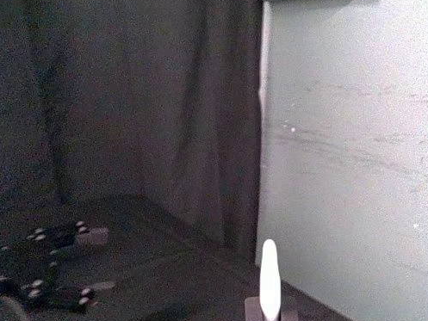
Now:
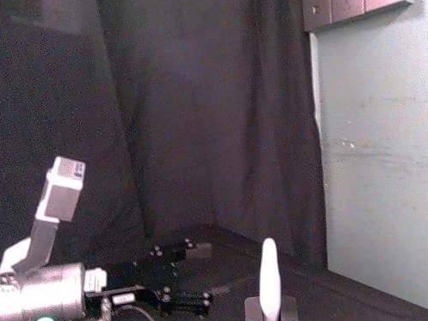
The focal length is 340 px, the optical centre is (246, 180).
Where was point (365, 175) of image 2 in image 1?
[302, 161]
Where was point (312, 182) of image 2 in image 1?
[248, 163]
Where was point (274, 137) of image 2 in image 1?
[213, 110]
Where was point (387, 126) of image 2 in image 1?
[328, 115]
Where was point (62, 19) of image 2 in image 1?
out of view
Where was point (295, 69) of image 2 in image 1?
[244, 39]
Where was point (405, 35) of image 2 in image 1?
[357, 20]
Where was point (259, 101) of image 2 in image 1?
[201, 69]
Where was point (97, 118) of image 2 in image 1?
[2, 62]
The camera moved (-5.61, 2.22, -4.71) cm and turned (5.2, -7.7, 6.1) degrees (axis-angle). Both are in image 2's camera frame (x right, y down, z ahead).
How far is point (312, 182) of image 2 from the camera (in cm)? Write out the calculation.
In image 1: (248, 163)
Lens distortion: small
Corrected for the turn = (248, 163) rotated by (-5.2, 7.7, -6.1) degrees = (294, 191)
Parallax in x = 294 - 312 = -18 px
Pixels from centre = 294 - 246 = 48 px
Depth = (focal length · move right - pixels from centre · move ahead) / parallax = (340 · (-5.61) - 48 · (-4.71)) / (-18) = (-1907.4 - (-226.08)) / (-18) = -1681.32 / (-18) = 93.4 cm
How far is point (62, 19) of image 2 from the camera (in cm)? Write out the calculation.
In image 1: out of view, so can't triangulate
Estimated depth ≈ 68.0 cm
